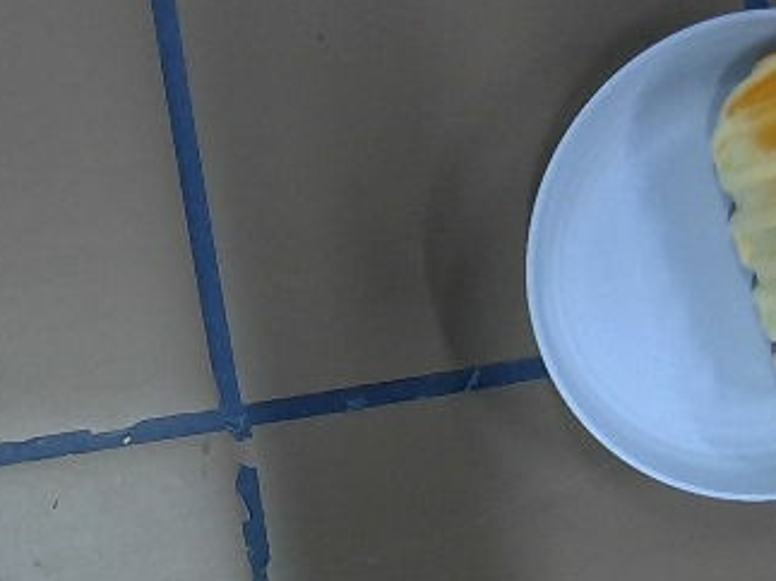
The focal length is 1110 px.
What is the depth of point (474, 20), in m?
0.465
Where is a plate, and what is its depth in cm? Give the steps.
Position in the image: (657, 354)
Edges: (763, 10), (763, 498)
Apparent size = 498 − 10 = 488 px
Actual size ≈ 19.9 cm
Depth = focal length × actual size / apparent size = 1110 × 19.9 / 488 = 45.3 cm
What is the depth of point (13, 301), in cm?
47.7
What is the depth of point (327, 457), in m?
0.489
